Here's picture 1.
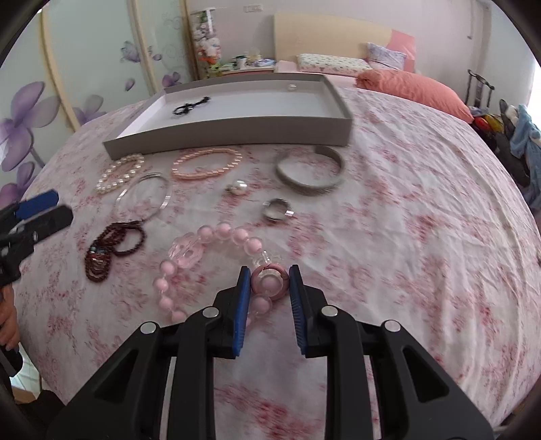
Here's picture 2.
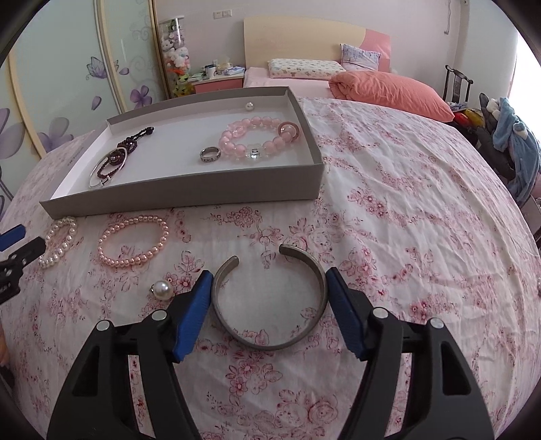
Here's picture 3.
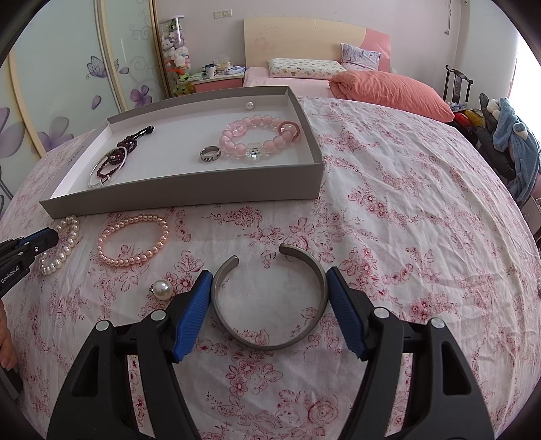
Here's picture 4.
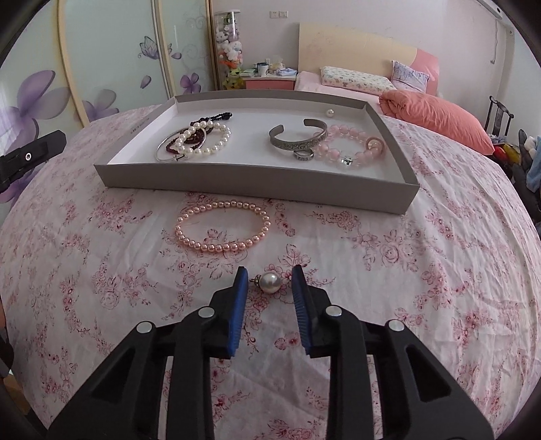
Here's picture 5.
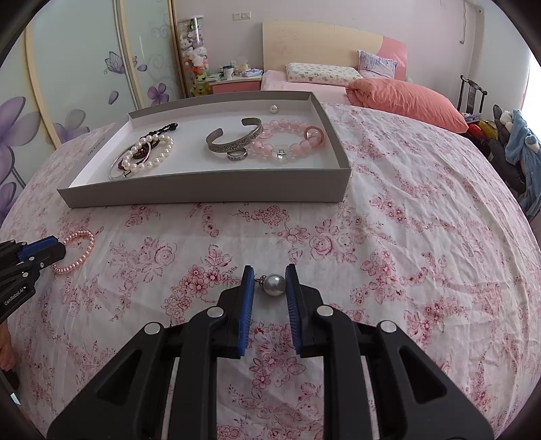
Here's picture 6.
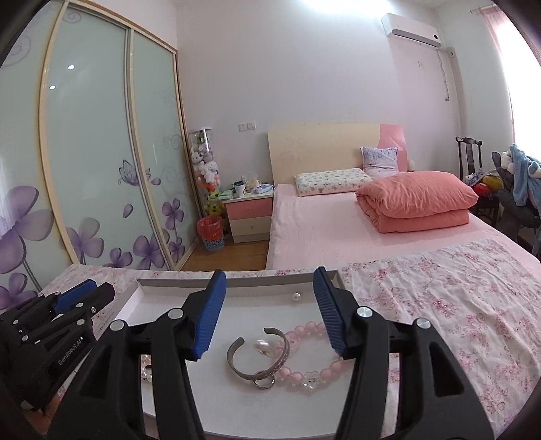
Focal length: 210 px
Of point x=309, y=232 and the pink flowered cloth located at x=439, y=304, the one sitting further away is point x=309, y=232.
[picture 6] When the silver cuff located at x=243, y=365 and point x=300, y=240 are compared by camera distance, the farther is point x=300, y=240.
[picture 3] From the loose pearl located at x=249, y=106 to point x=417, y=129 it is 27.9cm.
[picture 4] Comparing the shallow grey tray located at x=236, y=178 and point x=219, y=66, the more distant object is point x=219, y=66.
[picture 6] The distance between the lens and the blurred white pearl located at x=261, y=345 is 20.4cm.
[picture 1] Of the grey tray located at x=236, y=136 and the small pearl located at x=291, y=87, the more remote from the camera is the small pearl.
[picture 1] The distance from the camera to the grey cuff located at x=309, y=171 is 18.8cm.
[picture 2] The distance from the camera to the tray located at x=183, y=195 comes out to 14.8cm.
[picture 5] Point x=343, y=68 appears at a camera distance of 144.3cm.
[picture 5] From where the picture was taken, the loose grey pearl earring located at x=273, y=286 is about 11.7cm away.
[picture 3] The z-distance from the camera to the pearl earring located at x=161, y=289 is 10.8cm.
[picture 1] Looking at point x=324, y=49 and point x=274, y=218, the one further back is point x=324, y=49.
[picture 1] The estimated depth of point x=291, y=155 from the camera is 20.4cm.
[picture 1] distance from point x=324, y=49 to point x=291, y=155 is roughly 208.3cm
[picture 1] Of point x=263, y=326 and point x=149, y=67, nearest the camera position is point x=263, y=326.
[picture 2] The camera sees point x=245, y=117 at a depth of 25.9cm.
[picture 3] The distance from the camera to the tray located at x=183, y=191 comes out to 14.5cm.
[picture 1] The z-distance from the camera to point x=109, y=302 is 11.7cm.
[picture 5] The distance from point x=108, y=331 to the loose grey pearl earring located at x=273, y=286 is 12.4cm.
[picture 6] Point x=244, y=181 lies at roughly 212.0cm from the camera.
